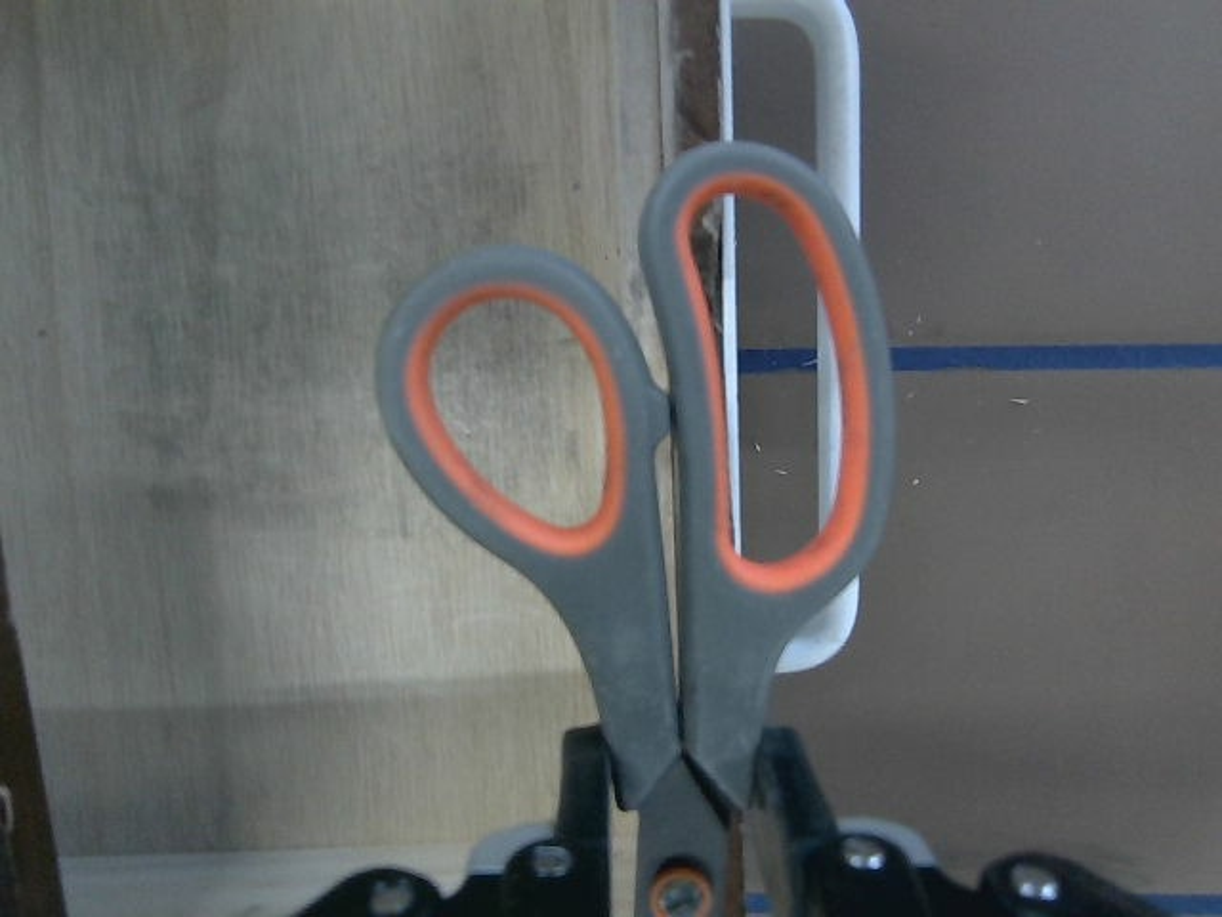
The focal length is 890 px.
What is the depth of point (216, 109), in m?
0.238
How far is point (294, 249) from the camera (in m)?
0.244
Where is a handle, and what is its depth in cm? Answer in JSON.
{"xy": [728, 650], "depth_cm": 14.2}
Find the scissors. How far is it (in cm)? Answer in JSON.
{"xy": [680, 730], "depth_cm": 14.8}
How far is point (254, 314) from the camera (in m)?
0.246
